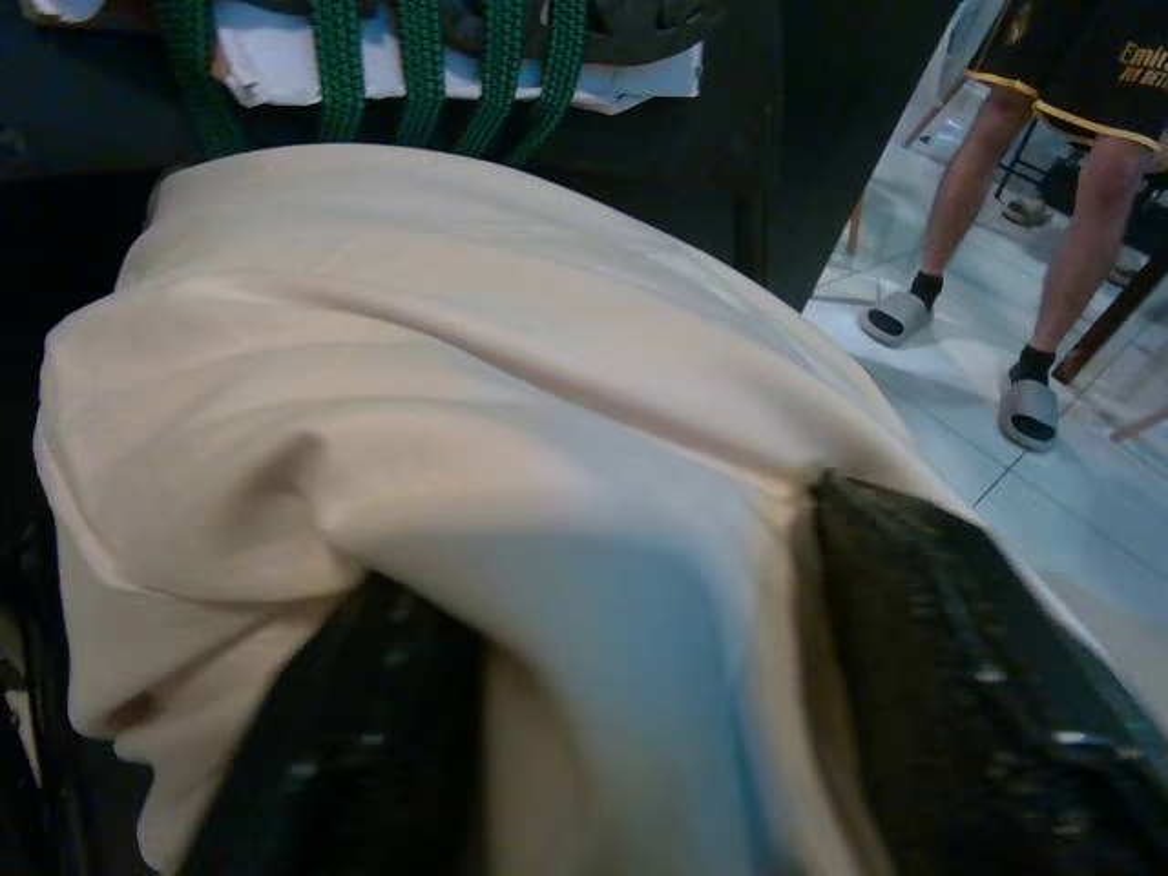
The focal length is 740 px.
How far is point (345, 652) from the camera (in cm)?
6.5
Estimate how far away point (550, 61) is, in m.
0.291
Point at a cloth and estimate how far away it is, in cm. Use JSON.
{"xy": [427, 369], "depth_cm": 9.2}
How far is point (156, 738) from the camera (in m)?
0.097
